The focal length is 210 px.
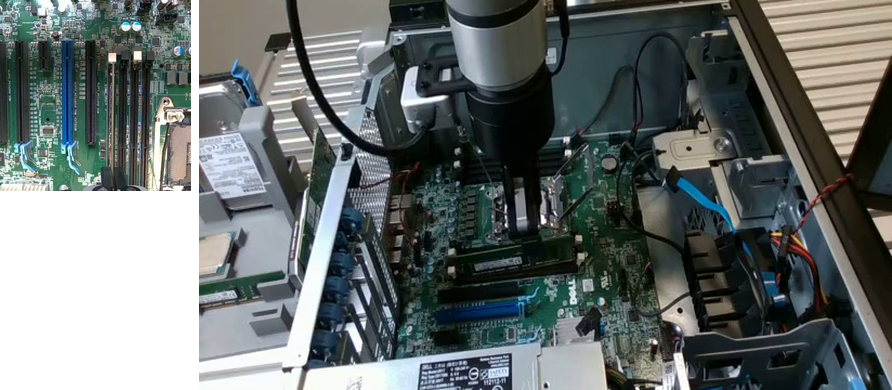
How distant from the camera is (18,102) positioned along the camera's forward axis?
0.621 feet

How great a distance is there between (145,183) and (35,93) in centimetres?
13.2

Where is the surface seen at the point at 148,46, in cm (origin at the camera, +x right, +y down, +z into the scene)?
(4.7, -4.4, 18.8)

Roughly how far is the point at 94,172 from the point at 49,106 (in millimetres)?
75

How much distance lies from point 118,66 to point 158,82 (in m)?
0.038

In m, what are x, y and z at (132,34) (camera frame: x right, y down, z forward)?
(0.033, -0.055, 0.187)

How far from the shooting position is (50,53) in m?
0.188

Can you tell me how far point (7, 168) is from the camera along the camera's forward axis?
0.648 feet

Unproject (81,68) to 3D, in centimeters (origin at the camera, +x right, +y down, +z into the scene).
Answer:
(-1.2, -2.5, 19.0)

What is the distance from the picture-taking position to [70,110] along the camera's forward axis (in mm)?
187

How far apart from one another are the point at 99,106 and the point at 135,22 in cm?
8.3

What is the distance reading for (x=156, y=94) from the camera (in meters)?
0.190

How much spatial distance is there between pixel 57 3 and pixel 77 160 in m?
0.145

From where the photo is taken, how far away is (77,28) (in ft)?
0.617

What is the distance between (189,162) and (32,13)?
19.8 cm

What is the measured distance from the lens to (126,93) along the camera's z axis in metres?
0.190

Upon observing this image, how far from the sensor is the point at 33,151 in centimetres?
19.6

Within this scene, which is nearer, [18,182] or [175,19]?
[175,19]

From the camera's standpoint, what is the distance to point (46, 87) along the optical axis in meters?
0.192
